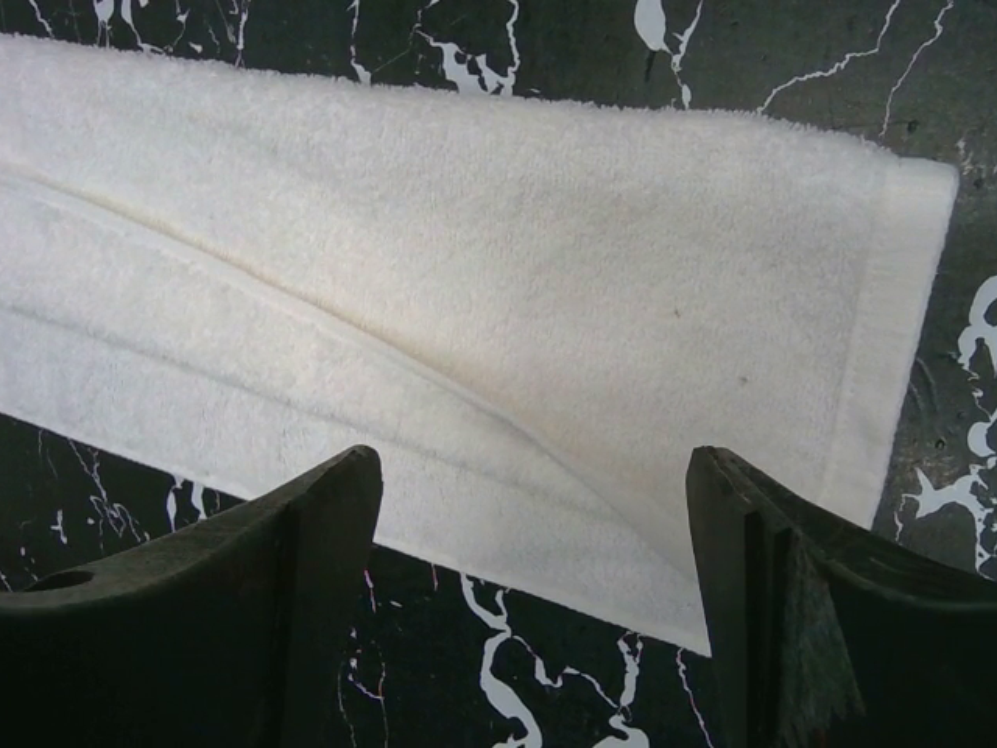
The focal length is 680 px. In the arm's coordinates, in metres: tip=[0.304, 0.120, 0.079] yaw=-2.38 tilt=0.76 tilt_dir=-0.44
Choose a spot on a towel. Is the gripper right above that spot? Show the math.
Towel: at (259, 268)
Where the gripper would land: (608, 398)
Offset right in the image: about -0.126 m
Offset up in the image: about 0.040 m
Image right, in the arm's axes = (cos(yaw), sin(yaw)) = (cos(-2.38), sin(-2.38)) = (-0.724, -0.690)
Image up, in the arm's axes = (-sin(yaw), cos(yaw)) = (0.690, -0.724)
Move = offset right * image right + offset up * image up = -0.126 * (-0.724, -0.690) + 0.040 * (0.690, -0.724) = (0.119, 0.058) m
Target = tip + move = (0.304, 0.120) + (0.119, 0.058) = (0.423, 0.178) m
Distance to move = sqrt(0.119^2 + 0.058^2) = 0.132 m
Lined up (within 0.02 m)? 0.132 >= 0.02, so no
